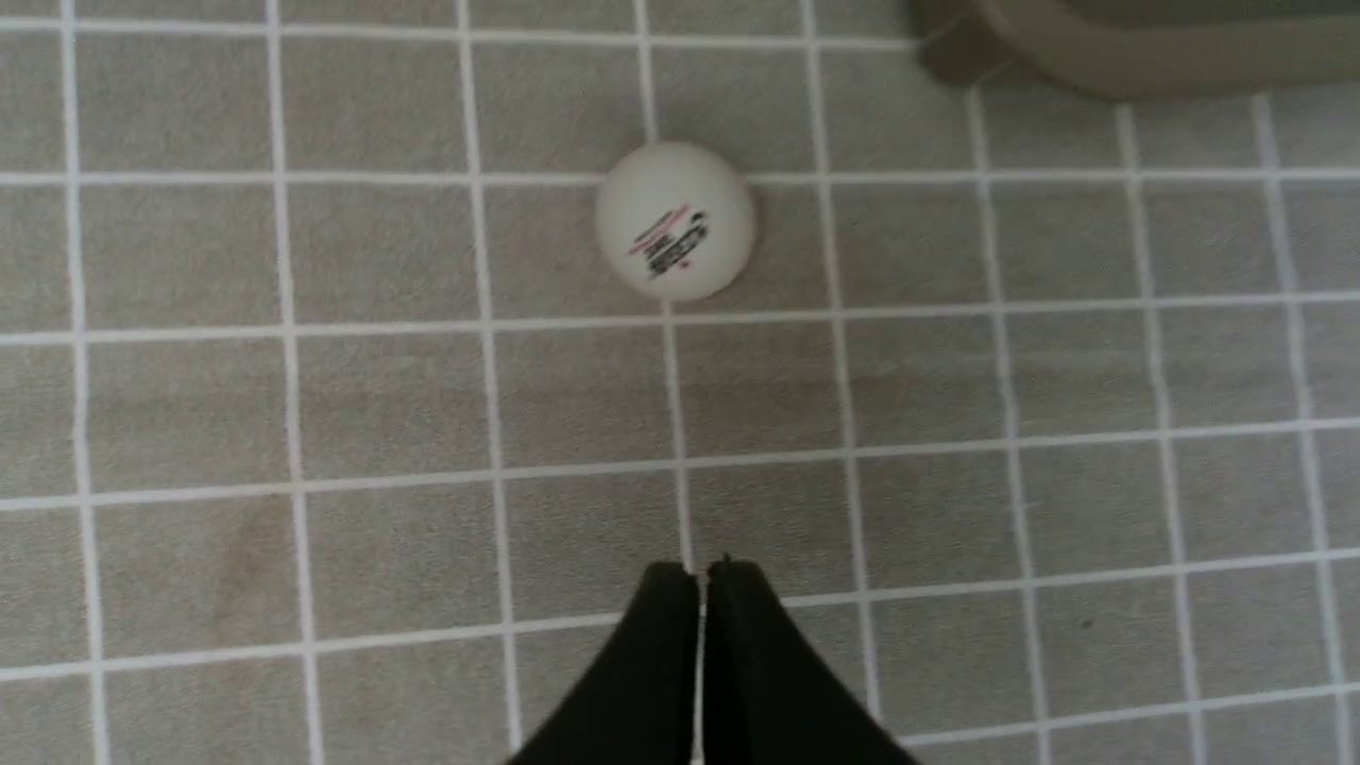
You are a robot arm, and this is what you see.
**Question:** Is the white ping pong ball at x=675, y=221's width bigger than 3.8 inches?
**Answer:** no

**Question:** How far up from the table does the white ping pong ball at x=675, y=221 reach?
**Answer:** 1.5 inches

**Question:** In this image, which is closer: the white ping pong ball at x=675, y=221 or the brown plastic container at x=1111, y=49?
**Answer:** the brown plastic container

